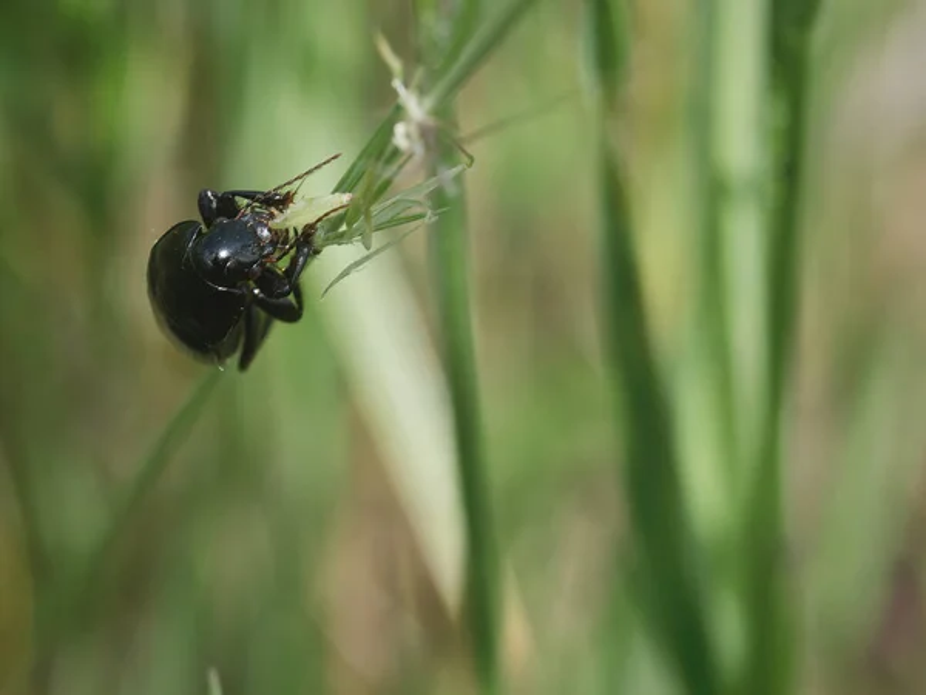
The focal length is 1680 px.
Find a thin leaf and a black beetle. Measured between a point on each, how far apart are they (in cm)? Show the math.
Thin leaf: pixel (368, 258), depth ~ 6.7 cm
Black beetle: pixel (230, 274), depth ~ 8.4 cm
Offset in the image plane ~ 0.8 cm
Depth offset = 8.4 - 6.7 = 1.7 cm
Total distance = sqrt(offset in the image plane**2 + depth offset**2) = sqrt(0.8**2 + 1.7**2) = 1.9 cm
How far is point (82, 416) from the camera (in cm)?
11.6
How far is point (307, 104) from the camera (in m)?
0.10
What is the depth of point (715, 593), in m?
0.08
